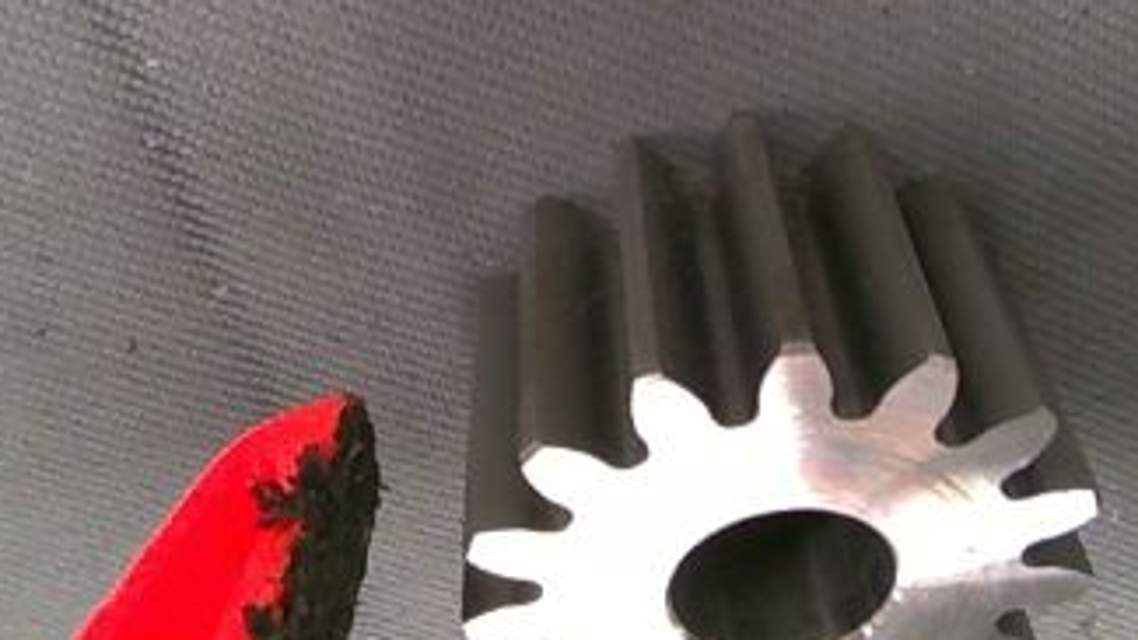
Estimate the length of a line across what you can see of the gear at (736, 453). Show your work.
Physical size: about 3.9 cm
Endpoints: (465, 582), (1013, 323)
Apparent size = sqrt((1013 - 465)^2 + (582 - 323)^2) = 606 px
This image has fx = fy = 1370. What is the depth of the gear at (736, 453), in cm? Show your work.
Distance from the camera = focal length * physical size / apparent size = 1370 * 3.9 / 606 = 8.8 cm
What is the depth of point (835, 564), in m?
0.09
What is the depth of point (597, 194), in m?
0.10
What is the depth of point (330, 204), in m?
0.10
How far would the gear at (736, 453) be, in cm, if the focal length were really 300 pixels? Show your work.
Distance from the camera = focal length * physical size / apparent size = 300 * 3.9 / 606 = 1.9 cm
